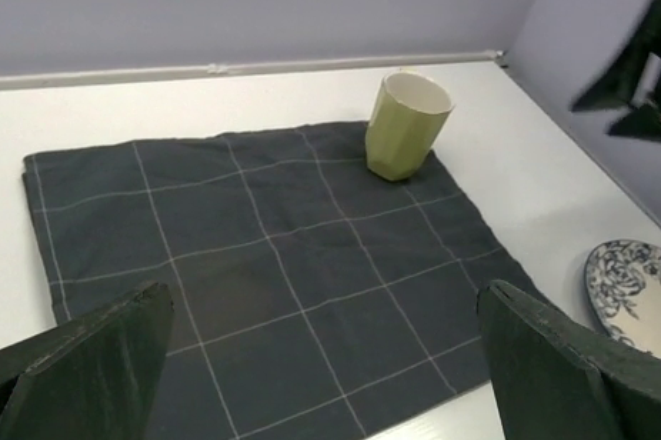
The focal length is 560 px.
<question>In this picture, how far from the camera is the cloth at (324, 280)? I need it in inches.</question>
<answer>About 21.4 inches from the camera.</answer>
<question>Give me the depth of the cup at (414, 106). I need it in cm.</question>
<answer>Roughly 63.9 centimetres.</answer>
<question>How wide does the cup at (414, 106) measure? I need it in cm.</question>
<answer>Close to 7.3 centimetres.</answer>
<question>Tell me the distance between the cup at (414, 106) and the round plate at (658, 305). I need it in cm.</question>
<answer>Looks like 36.9 centimetres.</answer>
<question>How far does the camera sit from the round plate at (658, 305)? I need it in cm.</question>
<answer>Maybe 65.0 centimetres.</answer>
